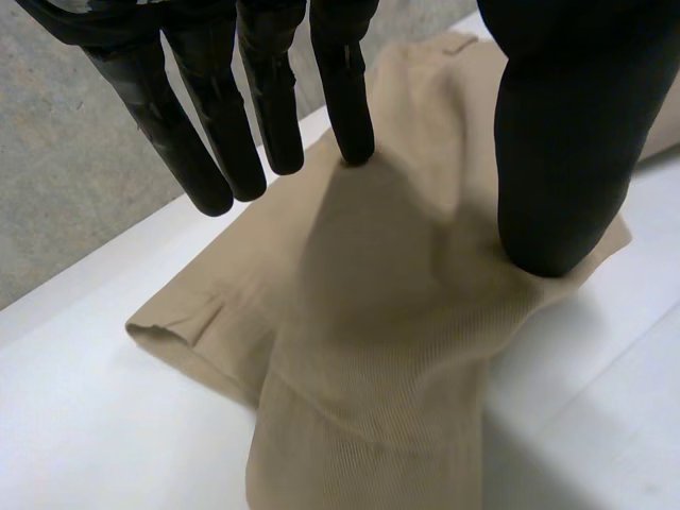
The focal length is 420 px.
What's the depth to the surface at column 99, row 312 in meters? Answer: 0.422 m.
For the surface at column 102, row 319 and the surface at column 112, row 262, which is farther from the camera? Answer: The surface at column 112, row 262.
Farther one, the surface at column 146, row 235 or the surface at column 305, row 87? Answer: The surface at column 305, row 87.
What's the straight distance from the surface at column 305, row 87 over to the surface at column 112, row 262 in meters? Answer: 0.350 m.
What's the camera depth reading for the surface at column 80, row 62 in meters? Answer: 0.477 m.
Could you estimate how far the surface at column 50, row 130 is from the camera in meters? Answer: 0.486 m.
I want to know how far the surface at column 146, row 235 is from the surface at column 99, row 312. In meters, please. Answer: 0.128 m.
I need the actual distance from the surface at column 102, row 319 to the surface at column 80, row 62, not the on-screen one. In meters, please. Answer: 0.302 m.
